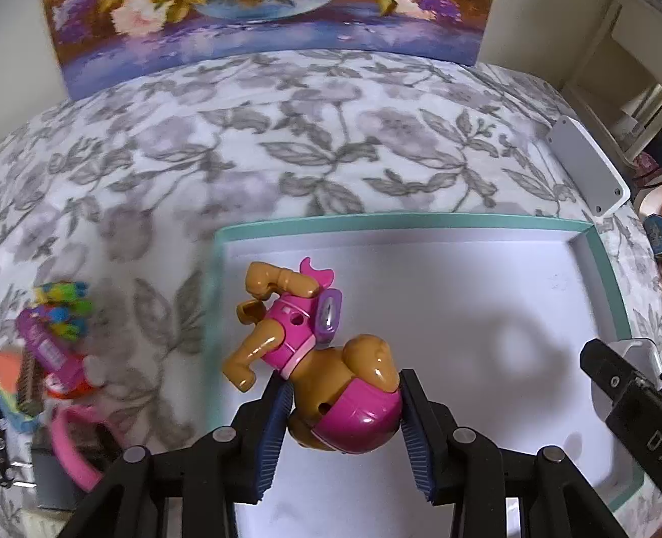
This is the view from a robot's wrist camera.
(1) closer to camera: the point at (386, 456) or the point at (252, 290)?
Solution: The point at (252, 290) is closest.
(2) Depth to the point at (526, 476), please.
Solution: Roughly 5.7 cm.
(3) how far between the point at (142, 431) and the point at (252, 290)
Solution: Approximately 12.3 cm.
